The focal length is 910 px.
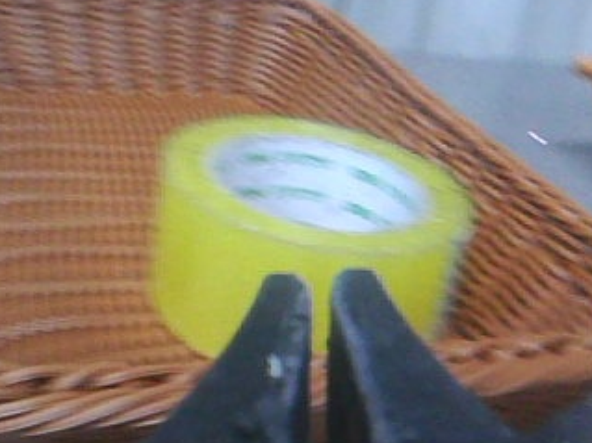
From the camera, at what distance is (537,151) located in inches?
22.58

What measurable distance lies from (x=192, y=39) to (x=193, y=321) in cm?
24.4

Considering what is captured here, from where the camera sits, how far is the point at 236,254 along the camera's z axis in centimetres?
28.2

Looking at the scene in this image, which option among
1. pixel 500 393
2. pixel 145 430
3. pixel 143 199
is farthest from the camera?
pixel 143 199

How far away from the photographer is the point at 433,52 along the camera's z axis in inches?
28.92

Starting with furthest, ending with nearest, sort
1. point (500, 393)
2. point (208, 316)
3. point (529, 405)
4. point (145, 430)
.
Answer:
point (208, 316), point (529, 405), point (500, 393), point (145, 430)

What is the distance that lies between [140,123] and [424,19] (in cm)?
33.5

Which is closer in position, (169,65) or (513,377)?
(513,377)

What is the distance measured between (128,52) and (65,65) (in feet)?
0.112

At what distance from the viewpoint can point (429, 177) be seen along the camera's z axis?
0.339 m

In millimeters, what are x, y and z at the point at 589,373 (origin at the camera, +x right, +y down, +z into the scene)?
(78, 40, 249)

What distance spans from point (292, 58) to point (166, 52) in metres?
0.070

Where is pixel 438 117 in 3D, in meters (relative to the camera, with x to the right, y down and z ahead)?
(0.063, -0.046, 0.402)

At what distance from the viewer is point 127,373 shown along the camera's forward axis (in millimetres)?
205

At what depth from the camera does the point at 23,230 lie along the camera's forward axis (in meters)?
0.355

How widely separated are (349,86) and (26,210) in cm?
17.6

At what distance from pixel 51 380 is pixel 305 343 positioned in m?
0.120

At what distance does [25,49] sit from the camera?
0.466 meters

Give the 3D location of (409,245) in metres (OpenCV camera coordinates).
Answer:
(0.035, 0.007, 0.287)

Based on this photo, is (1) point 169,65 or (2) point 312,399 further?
(1) point 169,65

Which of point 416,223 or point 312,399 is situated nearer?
point 312,399

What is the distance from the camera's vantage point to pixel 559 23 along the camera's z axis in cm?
76.3

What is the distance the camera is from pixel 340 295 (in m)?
0.105
